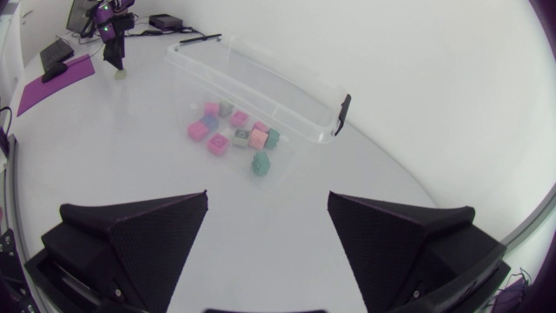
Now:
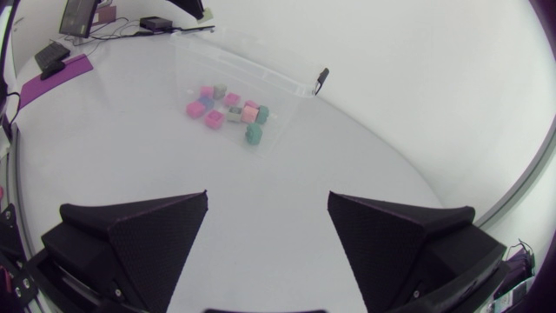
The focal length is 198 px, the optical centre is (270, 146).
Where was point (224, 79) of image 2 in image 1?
[228, 107]
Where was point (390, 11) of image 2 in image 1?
[418, 24]
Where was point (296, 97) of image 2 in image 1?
[311, 141]
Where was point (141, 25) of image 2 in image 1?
[150, 23]
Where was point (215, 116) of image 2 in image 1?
[219, 142]
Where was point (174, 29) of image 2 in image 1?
[184, 28]
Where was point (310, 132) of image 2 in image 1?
[323, 157]
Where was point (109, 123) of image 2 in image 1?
[106, 141]
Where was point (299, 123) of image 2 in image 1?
[312, 146]
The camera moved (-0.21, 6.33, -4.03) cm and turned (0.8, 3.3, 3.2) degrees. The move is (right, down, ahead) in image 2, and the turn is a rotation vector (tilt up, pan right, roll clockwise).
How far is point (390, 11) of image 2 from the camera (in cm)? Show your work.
In image 1: (418, 24)
Lens distortion: too large to triangulate
Estimated depth ~ 42.4 cm
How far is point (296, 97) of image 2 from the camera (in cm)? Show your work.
In image 1: (311, 141)
Lens distortion: small
Corrected for the turn = (311, 141) rotated by (-0.8, -3.3, -3.2) degrees = (299, 142)
Disparity in y = 142 - 97 = 45 px
Pixels from centre = 142 - 146 = -4 px
Depth = (focal length * move down - pixels from centre * move ahead) / disparity = (198 * 6.33 - (-4) * (-4.03)) / 45 = (1253.34 - 16.12) / 45 = 1237.22 / 45 = 27.5 cm
